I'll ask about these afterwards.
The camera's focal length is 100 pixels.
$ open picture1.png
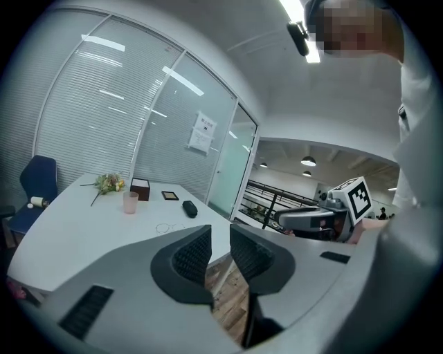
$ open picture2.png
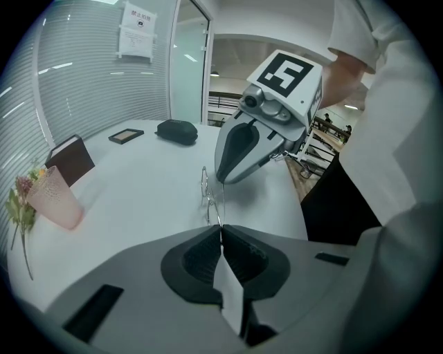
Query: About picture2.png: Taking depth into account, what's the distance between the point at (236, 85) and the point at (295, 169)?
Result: I get 13.9 ft.
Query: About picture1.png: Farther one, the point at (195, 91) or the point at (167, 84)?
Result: The more distant is the point at (195, 91).
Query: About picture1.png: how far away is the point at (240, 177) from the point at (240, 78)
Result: They're about 6.8 ft apart.
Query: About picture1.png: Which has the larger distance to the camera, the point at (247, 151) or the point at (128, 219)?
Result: The point at (247, 151) is the more distant one.
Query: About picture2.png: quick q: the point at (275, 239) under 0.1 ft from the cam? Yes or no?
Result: No
